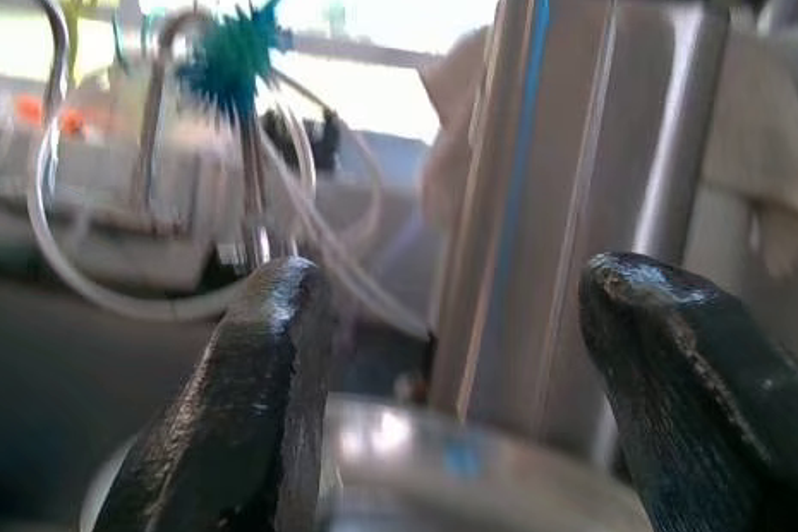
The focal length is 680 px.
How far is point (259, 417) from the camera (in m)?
0.061
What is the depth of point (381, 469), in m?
0.289
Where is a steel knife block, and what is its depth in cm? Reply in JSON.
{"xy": [592, 112], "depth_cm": 31.0}
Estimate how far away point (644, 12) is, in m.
0.307
